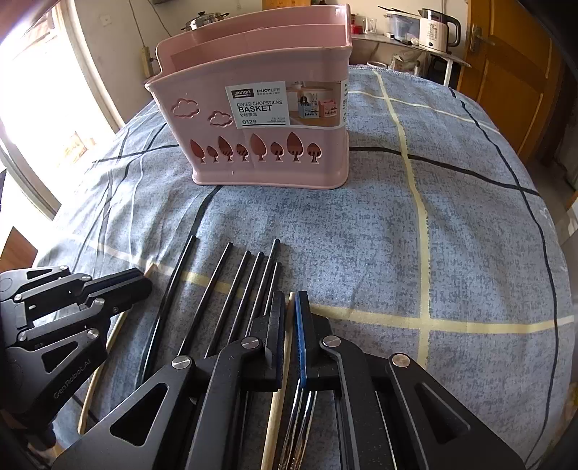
Tell me the distance between the spot at 457,226 and the checked tablecloth at 451,235.
=> 1.2 cm
Tell me the distance between the spot at 255,210 and the spot at 444,385.
=> 17.6 cm
Tell me the distance between the spot at 272,196 and the spot at 318,83.
=> 9.2 cm
Tell me the distance between the spot at 408,226 and the spot at 309,76.
=> 11.7 cm
